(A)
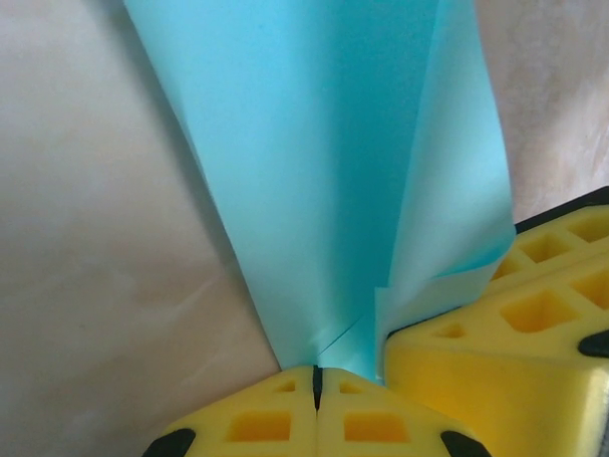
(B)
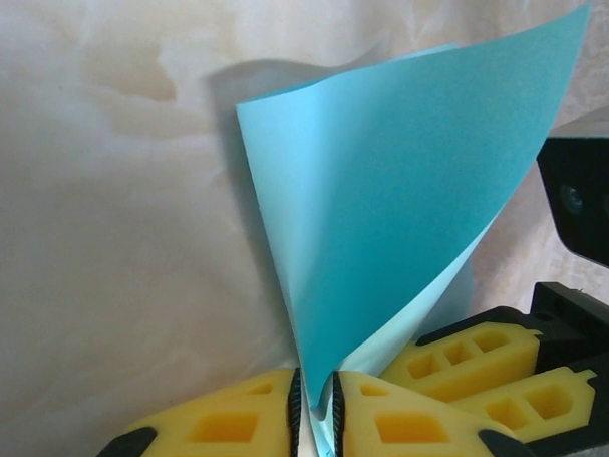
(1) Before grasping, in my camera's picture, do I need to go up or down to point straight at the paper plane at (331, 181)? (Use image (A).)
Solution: Up.
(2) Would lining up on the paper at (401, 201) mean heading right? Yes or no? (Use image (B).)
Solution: Yes.
